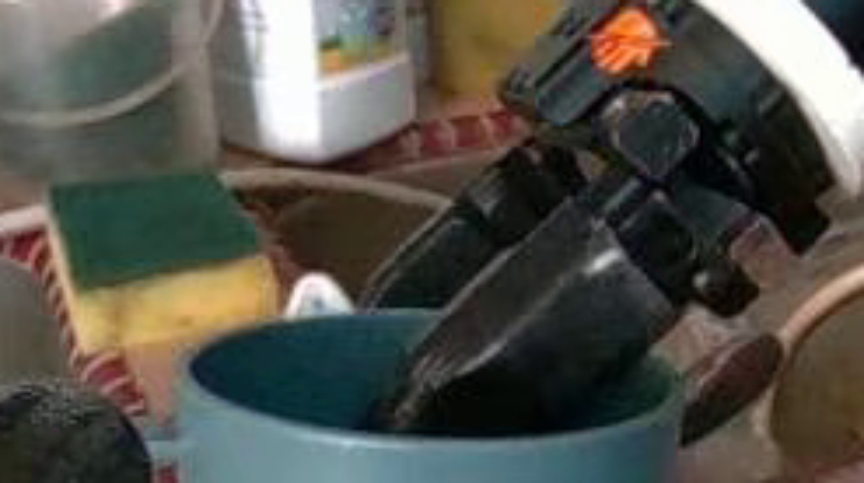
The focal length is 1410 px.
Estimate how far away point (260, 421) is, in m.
0.204
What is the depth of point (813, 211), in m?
0.257
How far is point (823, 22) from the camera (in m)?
0.252
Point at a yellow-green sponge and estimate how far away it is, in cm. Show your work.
Location: (166, 264)
Endpoints: (58, 272), (263, 245)
Size in pixels = √((263 - 58)² + (272 - 245)²) = 207 px
Real size ≈ 6.8 cm
Depth = focal length × real size / size in pixels = 1410 × 6.8 / 207 = 46.3 cm
